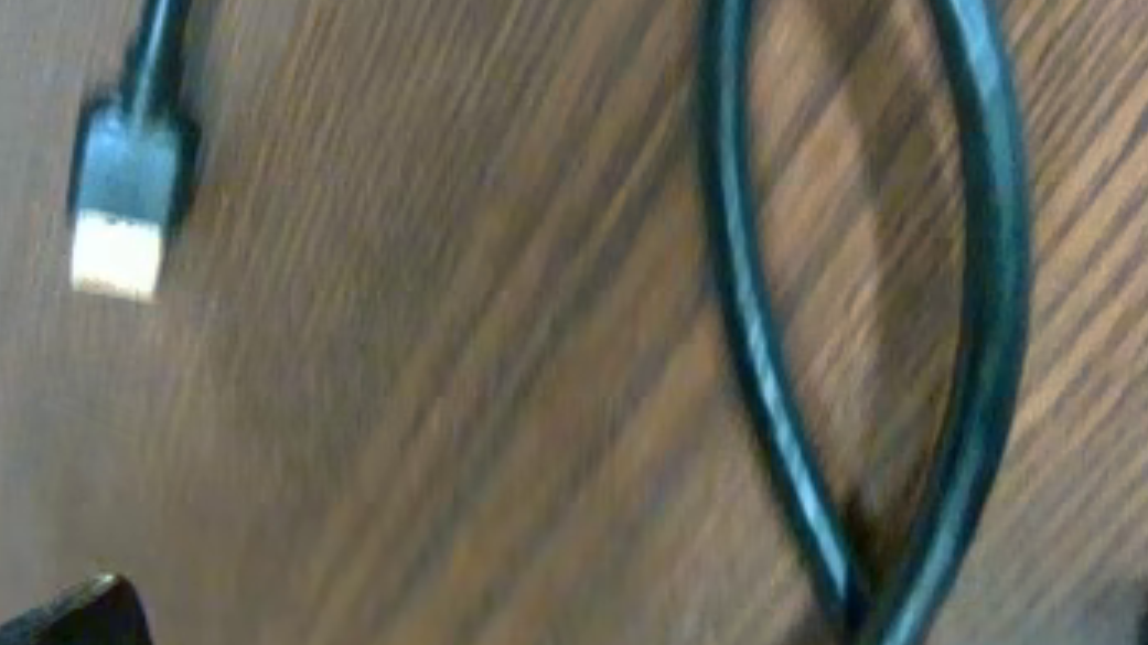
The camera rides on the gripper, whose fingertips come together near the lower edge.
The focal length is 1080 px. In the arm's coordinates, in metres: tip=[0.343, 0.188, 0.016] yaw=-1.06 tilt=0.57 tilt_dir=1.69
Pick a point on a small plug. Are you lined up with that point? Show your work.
Small plug: pixel (130, 170)
Where the gripper would land: (781, 520)
Gap right in the picture ≈ -0.100 m
Gap up in the picture ≈ 0.032 m
Picture right, in the arm's axes = (cos(yaw), sin(yaw)) = (cos(-1.06), sin(-1.06)) = (0.489, -0.872)
Picture up, in the arm's axes = (-sin(yaw), cos(yaw)) = (0.872, 0.489)
Move = gap right × picture right + gap up × picture up = -0.100 × (0.489, -0.872) + 0.032 × (0.872, 0.489) = (-0.021, 0.103) m
Target = tip + move = (0.343, 0.188) + (-0.021, 0.103) = (0.322, 0.291) m
Distance to move = √((-0.021)² + 0.103²) = 0.105 m
Lined up (within 0.02 m)? 0.105 ≥ 0.02, so no
